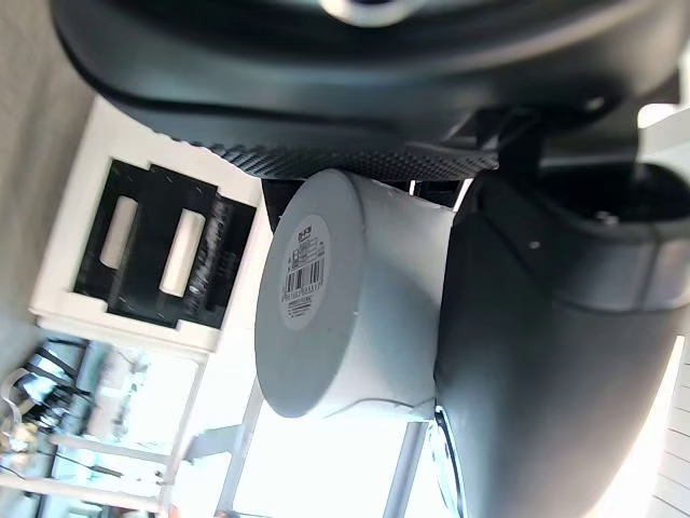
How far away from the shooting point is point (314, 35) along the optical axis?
1.61 inches

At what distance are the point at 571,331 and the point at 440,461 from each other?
0.045 metres

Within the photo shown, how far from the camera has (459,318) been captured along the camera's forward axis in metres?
0.061

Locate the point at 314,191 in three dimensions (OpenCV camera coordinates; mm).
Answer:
(-13, -23, 90)

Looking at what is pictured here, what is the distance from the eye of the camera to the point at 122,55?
44 mm

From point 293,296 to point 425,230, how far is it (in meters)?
0.040

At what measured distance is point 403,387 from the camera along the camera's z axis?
6.9 centimetres

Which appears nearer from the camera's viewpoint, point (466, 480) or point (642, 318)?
point (642, 318)

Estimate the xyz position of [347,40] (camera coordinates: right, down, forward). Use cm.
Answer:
(-0.2, -3.0, 4.1)

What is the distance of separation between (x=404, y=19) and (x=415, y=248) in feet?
0.143

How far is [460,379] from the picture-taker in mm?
62

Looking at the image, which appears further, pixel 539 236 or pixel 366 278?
pixel 366 278

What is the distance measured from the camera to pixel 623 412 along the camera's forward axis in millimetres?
50

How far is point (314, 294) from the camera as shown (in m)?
0.081

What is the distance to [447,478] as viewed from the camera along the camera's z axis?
0.071 meters

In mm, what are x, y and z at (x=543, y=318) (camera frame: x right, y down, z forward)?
(27, 6, 47)

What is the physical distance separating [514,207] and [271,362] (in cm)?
7.5

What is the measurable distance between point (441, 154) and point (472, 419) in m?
0.053

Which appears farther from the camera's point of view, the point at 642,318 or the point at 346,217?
the point at 346,217

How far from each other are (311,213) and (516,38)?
0.062 meters

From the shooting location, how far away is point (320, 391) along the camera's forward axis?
0.225 ft
